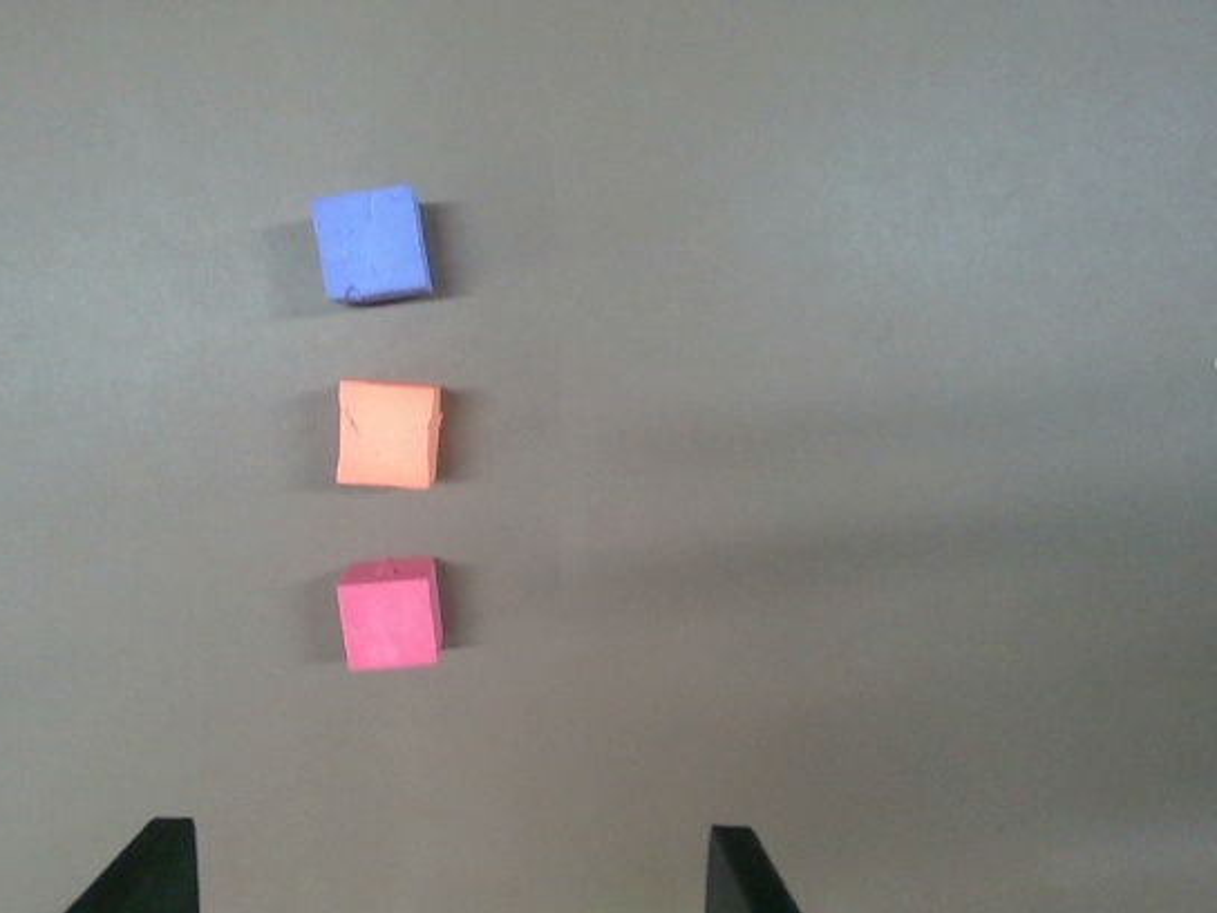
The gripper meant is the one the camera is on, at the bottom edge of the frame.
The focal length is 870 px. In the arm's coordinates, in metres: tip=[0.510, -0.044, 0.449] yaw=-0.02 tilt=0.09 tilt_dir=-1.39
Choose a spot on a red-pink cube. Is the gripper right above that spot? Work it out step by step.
Red-pink cube: pixel (390, 605)
Going straight down, the gripper lands at: (481, 521)
Offset right in the picture ≈ -0.060 m
Offset up in the picture ≈ -0.045 m
Picture right, in the arm's axes = (cos(yaw), sin(yaw)) = (cos(-0.02), sin(-0.02)) = (1.000, -0.020)
Picture up, in the arm's axes = (-sin(yaw), cos(yaw)) = (0.020, 1.000)
Move = offset right × picture right + offset up × picture up = -0.060 × (1.000, -0.020) + (-0.045) × (0.020, 1.000) = (-0.061, -0.044) m
New position = tip + move = (0.510, -0.044) + (-0.061, -0.044) = (0.449, -0.088) m
Length of the move = √((-0.061)² + (-0.044)²) = 0.075 m
Lined up (within 0.02 m)? 0.075 ≥ 0.02, so no
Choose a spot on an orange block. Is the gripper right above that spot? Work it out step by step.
Orange block: pixel (390, 437)
Going straight down, the gripper lands at: (481, 521)
Offset right in the picture ≈ -0.054 m
Offset up in the picture ≈ 0.064 m
Picture right, in the arm's axes = (cos(yaw), sin(yaw)) = (cos(-0.02), sin(-0.02)) = (1.000, -0.020)
Picture up, in the arm's axes = (-sin(yaw), cos(yaw)) = (0.020, 1.000)
Move = offset right × picture right + offset up × picture up = -0.054 × (1.000, -0.020) + 0.064 × (0.020, 1.000) = (-0.053, 0.065) m
New position = tip + move = (0.510, -0.044) + (-0.053, 0.065) = (0.457, 0.021) m
Length of the move = √((-0.053)² + 0.065²) = 0.084 m
Lined up (within 0.02 m)? 0.084 ≥ 0.02, so no
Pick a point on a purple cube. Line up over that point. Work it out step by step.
Purple cube: pixel (370, 229)
Going straight down, the gripper lands at: (481, 521)
Offset right in the picture ≈ -0.061 m
Offset up in the picture ≈ 0.187 m
Picture right, in the arm's axes = (cos(yaw), sin(yaw)) = (cos(-0.02), sin(-0.02)) = (1.000, -0.020)
Picture up, in the arm's axes = (-sin(yaw), cos(yaw)) = (0.020, 1.000)
Move = offset right × picture right + offset up × picture up = -0.061 × (1.000, -0.020) + 0.187 × (0.020, 1.000) = (-0.057, 0.188) m
New position = tip + move = (0.510, -0.044) + (-0.057, 0.188) = (0.453, 0.144) m
Length of the move = √((-0.057)² + 0.188²) = 0.196 m
Lined up to begin with (within 0.02 m)? 0.196 ≥ 0.02, so no
